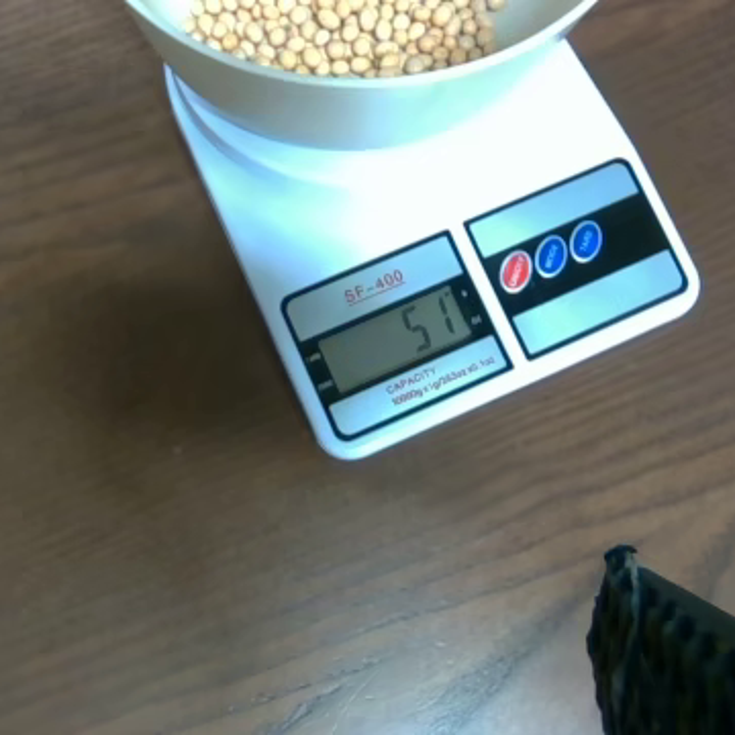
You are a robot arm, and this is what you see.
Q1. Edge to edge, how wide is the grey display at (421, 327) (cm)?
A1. 2.0 cm

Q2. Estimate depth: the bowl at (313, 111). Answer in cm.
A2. 17.6 cm

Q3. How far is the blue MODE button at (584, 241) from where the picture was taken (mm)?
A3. 239 mm

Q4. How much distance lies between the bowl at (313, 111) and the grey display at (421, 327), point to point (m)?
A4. 0.089 m

